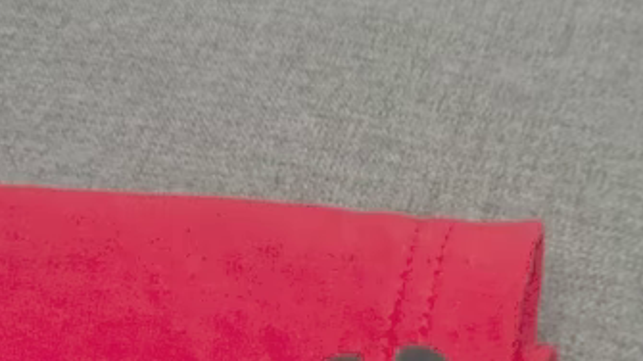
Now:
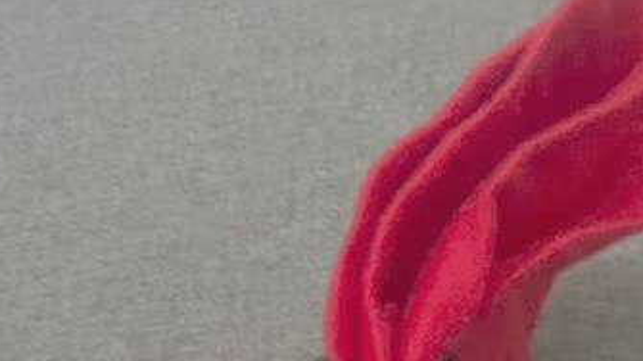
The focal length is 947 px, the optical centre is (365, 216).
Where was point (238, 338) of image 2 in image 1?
[465, 169]
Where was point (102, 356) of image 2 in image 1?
[289, 122]
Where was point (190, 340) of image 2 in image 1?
[403, 147]
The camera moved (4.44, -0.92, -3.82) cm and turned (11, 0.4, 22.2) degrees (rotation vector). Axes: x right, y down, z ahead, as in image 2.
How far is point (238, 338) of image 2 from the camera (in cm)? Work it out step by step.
In image 1: (465, 169)
Lens distortion: small
With the camera's turn undone = (465, 169) rotated by (-11, -0.4, -22.2) degrees = (469, 314)
Shift in x = 469 - 238 = 231 px
Pixels from centre = 469 - 365 = 104 px
Depth = (focal length · move right - pixels from centre · move ahead) / shift = (947 · 4.44 - 104 · (-3.82)) / 231 = (4204.68 - (-397.28)) / 231 = 4601.96 / 231 = 19.9 cm
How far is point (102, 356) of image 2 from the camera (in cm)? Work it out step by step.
In image 1: (289, 122)
Lens distortion: small
With the camera's turn undone = (289, 122) rotated by (-11, -0.4, -22.2) degrees = (287, 337)
Shift in x = 287 - 102 = 185 px
Pixels from centre = 287 - 365 = -78 px
Depth = (focal length · move right - pixels from centre · move ahead) / shift = (947 · 4.44 - (-78) · (-3.82)) / 185 = (4204.68 - 297.96) / 185 = 3906.72 / 185 = 21.1 cm
